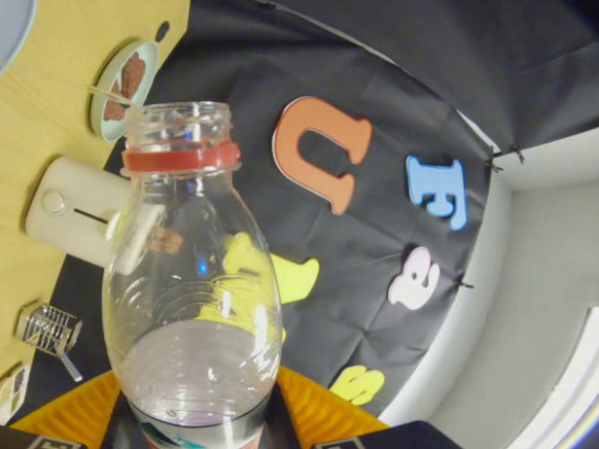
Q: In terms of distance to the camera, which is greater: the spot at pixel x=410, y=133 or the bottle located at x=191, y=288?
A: Measured from the camera, the farther of the spot at pixel x=410, y=133 and the bottle located at x=191, y=288 is the spot at pixel x=410, y=133.
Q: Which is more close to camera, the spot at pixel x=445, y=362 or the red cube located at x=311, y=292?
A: I can't spot any red cube.
